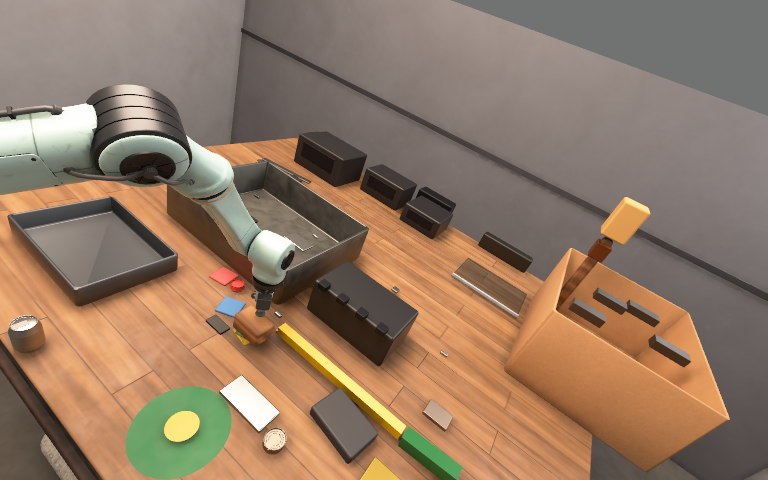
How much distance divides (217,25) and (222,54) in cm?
20.1

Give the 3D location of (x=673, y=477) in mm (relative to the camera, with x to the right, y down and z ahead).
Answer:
(1607, 1319, 1938)

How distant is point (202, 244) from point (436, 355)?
2.693ft

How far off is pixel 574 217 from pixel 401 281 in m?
1.17

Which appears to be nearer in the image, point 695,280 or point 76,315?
point 76,315

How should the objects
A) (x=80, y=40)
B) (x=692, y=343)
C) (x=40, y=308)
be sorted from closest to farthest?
(x=40, y=308) → (x=692, y=343) → (x=80, y=40)

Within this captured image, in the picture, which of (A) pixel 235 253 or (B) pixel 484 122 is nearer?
(A) pixel 235 253

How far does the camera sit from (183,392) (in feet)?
2.44

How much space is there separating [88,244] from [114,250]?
6.5 centimetres

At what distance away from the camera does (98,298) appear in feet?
2.77

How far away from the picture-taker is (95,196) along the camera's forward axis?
1.14 m

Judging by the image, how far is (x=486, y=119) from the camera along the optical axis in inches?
78.32

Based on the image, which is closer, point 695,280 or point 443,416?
point 443,416

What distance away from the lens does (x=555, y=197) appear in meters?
1.93

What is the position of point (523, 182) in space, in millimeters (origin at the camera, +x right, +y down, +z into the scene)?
(795, -328, 1989)

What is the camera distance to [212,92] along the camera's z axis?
2.80 metres

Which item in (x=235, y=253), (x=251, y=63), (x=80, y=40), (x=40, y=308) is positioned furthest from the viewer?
(x=251, y=63)

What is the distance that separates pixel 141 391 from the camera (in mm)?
717

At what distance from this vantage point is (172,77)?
2.49 metres

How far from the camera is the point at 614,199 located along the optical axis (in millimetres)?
1786

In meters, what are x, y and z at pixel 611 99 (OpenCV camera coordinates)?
(1.088, -0.672, 1.669)

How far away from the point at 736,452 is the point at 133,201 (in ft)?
10.05

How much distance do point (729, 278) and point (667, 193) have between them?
1.583ft
